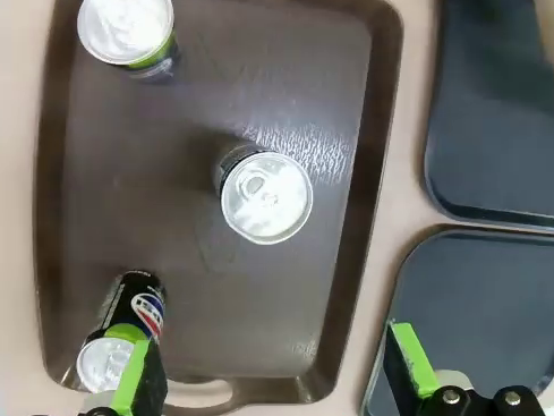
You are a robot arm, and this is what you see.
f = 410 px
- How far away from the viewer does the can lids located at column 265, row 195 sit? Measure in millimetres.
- The z-distance from the camera to the can lids located at column 265, row 195 is 225 millimetres.
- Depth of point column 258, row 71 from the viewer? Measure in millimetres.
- In this image, the depth of point column 258, row 71 is roughly 323 millimetres.
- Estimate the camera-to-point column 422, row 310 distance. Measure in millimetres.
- The depth of point column 422, row 310 is 407 millimetres.
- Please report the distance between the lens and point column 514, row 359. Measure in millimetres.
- Measured from the camera, point column 514, row 359 is 462 millimetres away.
